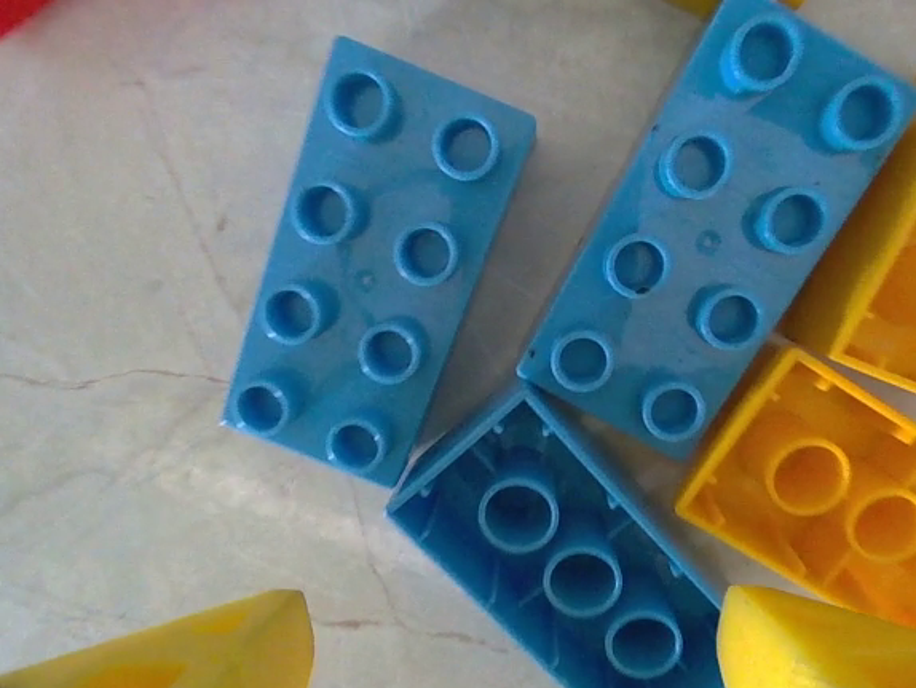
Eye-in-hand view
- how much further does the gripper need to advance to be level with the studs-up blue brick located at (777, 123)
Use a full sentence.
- The forward distance from the fingertips along the approach axis to the studs-up blue brick located at (777, 123) is 1.0 in.
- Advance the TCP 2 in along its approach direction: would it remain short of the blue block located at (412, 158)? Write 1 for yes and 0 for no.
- 0
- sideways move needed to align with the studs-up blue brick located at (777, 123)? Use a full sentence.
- The side offset from the fingertips to the studs-up blue brick located at (777, 123) works out to 1.4 in right.
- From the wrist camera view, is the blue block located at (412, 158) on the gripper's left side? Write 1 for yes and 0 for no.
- 1
